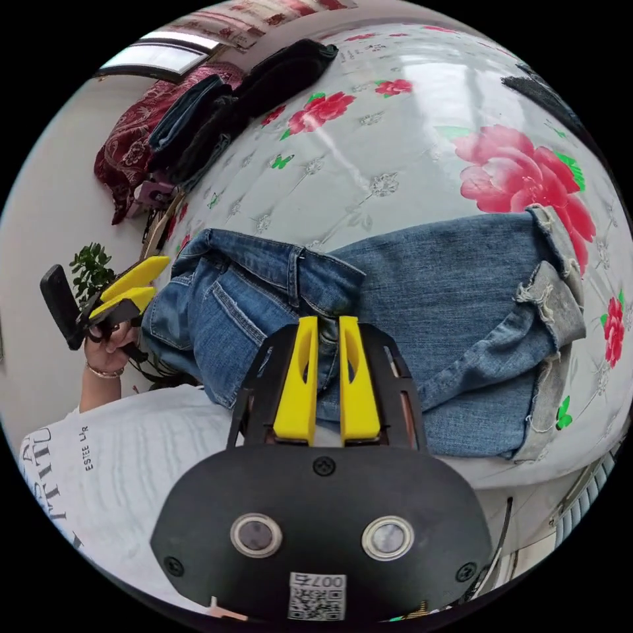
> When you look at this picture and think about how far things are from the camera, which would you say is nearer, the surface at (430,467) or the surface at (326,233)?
The closer one is the surface at (430,467).
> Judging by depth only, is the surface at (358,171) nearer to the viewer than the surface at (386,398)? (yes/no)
No.
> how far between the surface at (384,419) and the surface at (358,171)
About 0.270 m, straight-line.
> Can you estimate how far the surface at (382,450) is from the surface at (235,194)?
Looks like 0.490 m.
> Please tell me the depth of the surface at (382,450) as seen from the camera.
That's 0.047 m.
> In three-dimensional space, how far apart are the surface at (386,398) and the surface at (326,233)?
Roughly 0.210 m.
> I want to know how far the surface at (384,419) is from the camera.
0.062 m or so.
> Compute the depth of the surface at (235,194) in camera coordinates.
Depth: 0.338 m.
